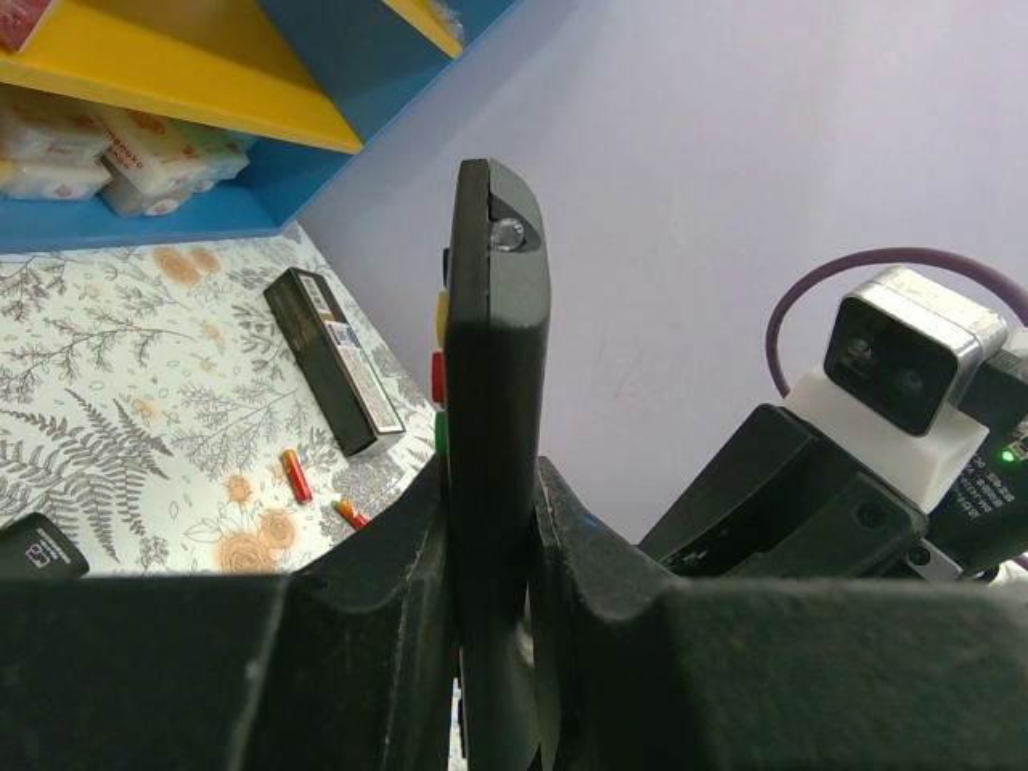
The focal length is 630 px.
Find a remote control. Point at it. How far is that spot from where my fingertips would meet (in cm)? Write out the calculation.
Where the fingertips would meet: pixel (495, 467), depth ~ 14.9 cm
Remote control: pixel (495, 370), depth ~ 7.4 cm
Forward = object depth - fingertip depth = 7.4 - 14.9 = -7.5 cm
Right of the fingertips ~ 0.1 cm
Down from the fingertips ~ -2.0 cm
Straight-line distance = sqrt(forward**2 + right**2 + down**2) = sqrt((-7.5)**2 + 0.1**2 + (-2.0)**2) = 7.8 cm
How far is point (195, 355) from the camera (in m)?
0.473
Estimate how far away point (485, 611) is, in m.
0.101
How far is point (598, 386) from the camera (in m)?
0.747
